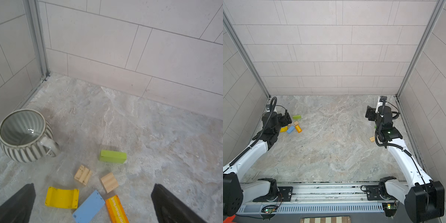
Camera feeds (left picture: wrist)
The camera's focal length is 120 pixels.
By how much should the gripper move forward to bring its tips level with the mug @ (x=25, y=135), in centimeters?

19.1 cm.

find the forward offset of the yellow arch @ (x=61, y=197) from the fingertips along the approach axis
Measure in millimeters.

94 mm.

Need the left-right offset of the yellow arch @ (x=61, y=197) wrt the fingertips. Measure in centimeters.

6.0 cm left.

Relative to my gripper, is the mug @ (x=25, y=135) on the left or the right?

Left.

